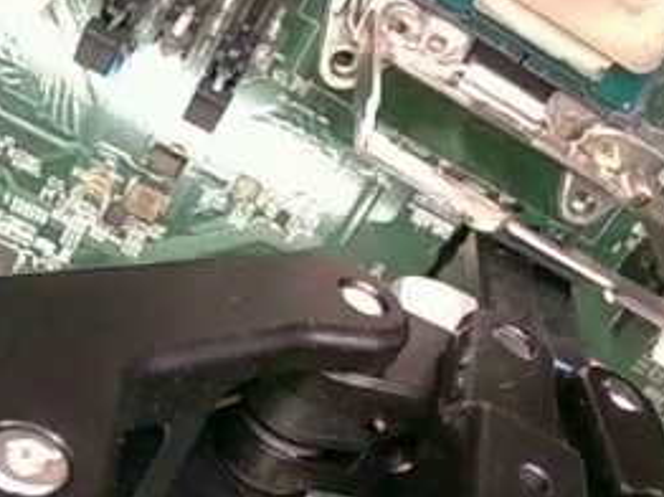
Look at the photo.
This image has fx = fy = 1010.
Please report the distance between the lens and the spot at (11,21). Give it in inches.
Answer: around 7.7 in
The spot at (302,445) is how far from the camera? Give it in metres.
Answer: around 0.111 m
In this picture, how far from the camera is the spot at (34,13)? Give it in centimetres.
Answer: around 19.4 cm
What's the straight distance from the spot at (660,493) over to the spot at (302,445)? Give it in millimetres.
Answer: around 39 mm
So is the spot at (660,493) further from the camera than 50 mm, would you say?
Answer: yes
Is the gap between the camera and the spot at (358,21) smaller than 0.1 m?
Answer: no
